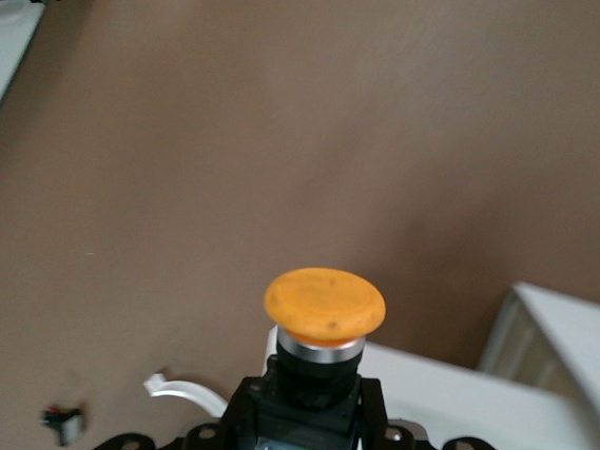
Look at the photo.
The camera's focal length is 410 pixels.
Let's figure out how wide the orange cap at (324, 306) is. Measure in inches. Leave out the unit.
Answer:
1.5
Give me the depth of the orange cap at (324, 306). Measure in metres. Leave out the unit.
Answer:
0.125
